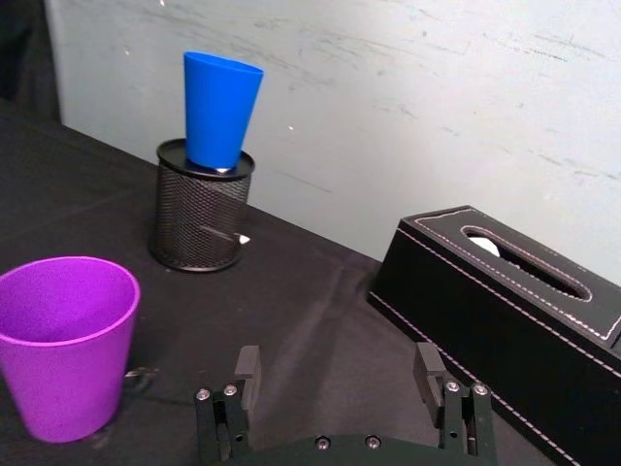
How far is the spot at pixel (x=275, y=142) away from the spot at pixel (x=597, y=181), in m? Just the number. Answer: 0.537
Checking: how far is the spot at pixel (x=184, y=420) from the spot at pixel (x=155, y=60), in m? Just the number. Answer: 0.778
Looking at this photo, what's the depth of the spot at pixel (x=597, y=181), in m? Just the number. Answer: 0.559
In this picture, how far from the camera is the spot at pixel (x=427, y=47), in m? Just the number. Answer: 0.583
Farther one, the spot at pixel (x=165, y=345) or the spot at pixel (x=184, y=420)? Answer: spot at pixel (x=165, y=345)
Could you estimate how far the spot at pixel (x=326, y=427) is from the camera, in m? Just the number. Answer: 0.243
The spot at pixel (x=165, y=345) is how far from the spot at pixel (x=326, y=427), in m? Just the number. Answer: 0.124
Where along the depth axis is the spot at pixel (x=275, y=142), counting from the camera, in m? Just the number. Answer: 0.749
